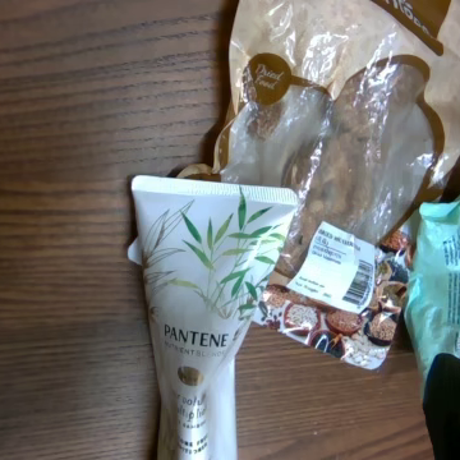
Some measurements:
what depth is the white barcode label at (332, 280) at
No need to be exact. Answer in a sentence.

The range from the camera to the white barcode label at (332, 280) is 218mm.

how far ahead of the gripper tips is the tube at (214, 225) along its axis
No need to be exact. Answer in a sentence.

Measured along the approach axis, the fingertips are short of the tube at (214, 225) by 110mm.

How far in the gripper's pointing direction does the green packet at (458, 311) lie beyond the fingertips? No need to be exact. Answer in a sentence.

The fingertips would come level with the green packet at (458, 311) after a forward move of 124mm.

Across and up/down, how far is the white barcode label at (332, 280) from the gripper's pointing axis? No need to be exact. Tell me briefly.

You'd move 70mm to the right and 48mm down.

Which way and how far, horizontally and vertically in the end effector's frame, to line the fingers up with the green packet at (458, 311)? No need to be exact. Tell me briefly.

It's 151mm to the right and 76mm down.

